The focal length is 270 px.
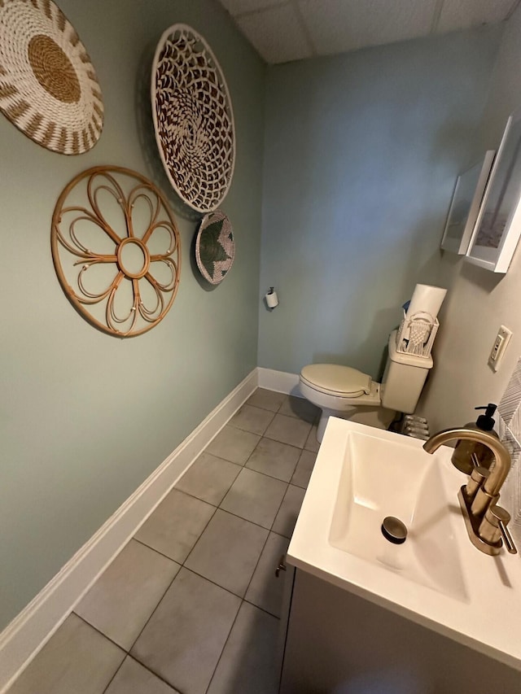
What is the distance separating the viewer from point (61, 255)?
81 centimetres

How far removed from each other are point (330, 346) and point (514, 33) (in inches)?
67.2

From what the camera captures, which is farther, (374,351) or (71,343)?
(374,351)

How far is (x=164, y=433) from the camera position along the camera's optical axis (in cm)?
140

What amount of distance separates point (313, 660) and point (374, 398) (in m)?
1.22

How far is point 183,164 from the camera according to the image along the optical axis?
1090 mm

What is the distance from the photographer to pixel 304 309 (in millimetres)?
2090

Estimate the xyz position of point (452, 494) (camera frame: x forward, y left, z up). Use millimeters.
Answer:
(662, -470, -361)

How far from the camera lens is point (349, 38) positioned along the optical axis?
138 cm

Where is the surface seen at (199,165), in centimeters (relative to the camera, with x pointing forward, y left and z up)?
(117, 27, 78)

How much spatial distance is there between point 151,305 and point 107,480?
2.43 ft

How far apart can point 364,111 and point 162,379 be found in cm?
187

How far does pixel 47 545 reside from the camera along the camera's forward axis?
2.99 feet

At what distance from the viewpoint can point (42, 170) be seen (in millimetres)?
734

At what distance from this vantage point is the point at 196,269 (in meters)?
1.41

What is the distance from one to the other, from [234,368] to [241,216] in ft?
3.44

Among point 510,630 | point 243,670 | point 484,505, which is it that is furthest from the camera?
point 243,670

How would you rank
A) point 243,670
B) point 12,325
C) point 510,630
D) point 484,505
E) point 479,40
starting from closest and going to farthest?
point 510,630 → point 484,505 → point 12,325 → point 243,670 → point 479,40

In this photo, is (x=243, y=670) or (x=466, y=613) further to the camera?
(x=243, y=670)

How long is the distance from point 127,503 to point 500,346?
60.7 inches

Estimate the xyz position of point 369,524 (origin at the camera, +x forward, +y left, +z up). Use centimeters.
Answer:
(74, -30, -49)

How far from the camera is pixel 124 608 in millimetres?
1011
